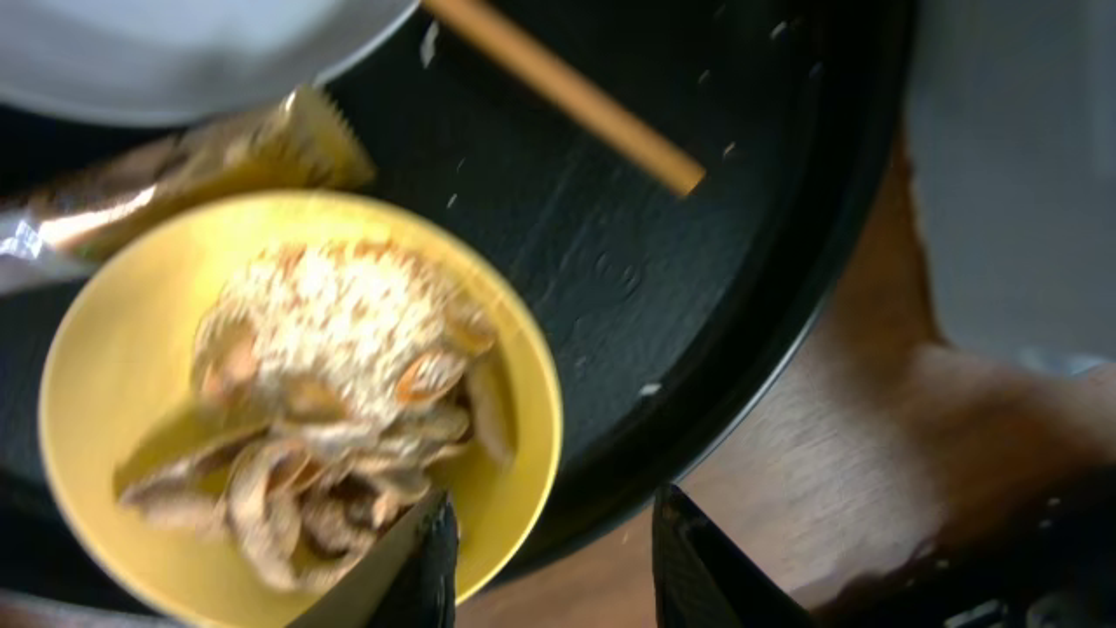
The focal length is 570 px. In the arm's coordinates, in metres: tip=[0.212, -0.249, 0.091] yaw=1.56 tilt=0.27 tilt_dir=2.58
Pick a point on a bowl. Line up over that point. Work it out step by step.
Bowl: pixel (114, 398)
Where the gripper would land: (522, 385)
Gap right in the picture ≈ -0.106 m
Gap up in the picture ≈ -0.001 m
Picture right, in the arm's axes = (cos(yaw), sin(yaw)) = (cos(1.56), sin(1.56)) = (0.011, 1.000)
Picture up, in the arm's axes = (-sin(yaw), cos(yaw)) = (-1.000, 0.011)
Move = gap right × picture right + gap up × picture up = -0.106 × (0.011, 1.000) + (-0.001) × (-1.000, 0.011) = (0.000, -0.106) m
Goal = tip + move = (0.212, -0.249) + (0.000, -0.106) = (0.212, -0.355) m
Distance to move = √(0.000² + (-0.106)²) = 0.106 m
Lined up before moving (within 0.02 m)? 0.106 ≥ 0.02, so no
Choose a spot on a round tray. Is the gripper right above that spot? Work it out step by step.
Round tray: pixel (672, 286)
Where the gripper would land: (522, 385)
Gap right in the picture ≈ 0.054 m
Gap up in the picture ≈ 0.021 m
Picture right, in the arm's axes = (cos(yaw), sin(yaw)) = (cos(1.56), sin(1.56)) = (0.011, 1.000)
Picture up, in the arm's axes = (-sin(yaw), cos(yaw)) = (-1.000, 0.011)
Move = gap right × picture right + gap up × picture up = 0.054 × (0.011, 1.000) + 0.021 × (-1.000, 0.011) = (-0.020, 0.054) m
Goal = tip + move = (0.212, -0.249) + (-0.020, 0.054) = (0.192, -0.195) m
Distance to move = √((-0.020)² + 0.054²) = 0.058 m
Lined up (within 0.02 m)? 0.058 ≥ 0.02, so no
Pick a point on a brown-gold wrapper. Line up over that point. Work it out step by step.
Brown-gold wrapper: pixel (285, 145)
Where the gripper would land: (522, 385)
Gap right in the picture ≈ -0.060 m
Gap up in the picture ≈ 0.063 m
Picture right, in the arm's axes = (cos(yaw), sin(yaw)) = (cos(1.56), sin(1.56)) = (0.011, 1.000)
Picture up, in the arm's axes = (-sin(yaw), cos(yaw)) = (-1.000, 0.011)
Move = gap right × picture right + gap up × picture up = -0.060 × (0.011, 1.000) + 0.063 × (-1.000, 0.011) = (-0.064, -0.059) m
Goal = tip + move = (0.212, -0.249) + (-0.064, -0.059) = (0.148, -0.308) m
Distance to move = √((-0.064)² + (-0.059)²) = 0.087 m
Lined up before moving (within 0.02 m)? 0.087 ≥ 0.02, so no
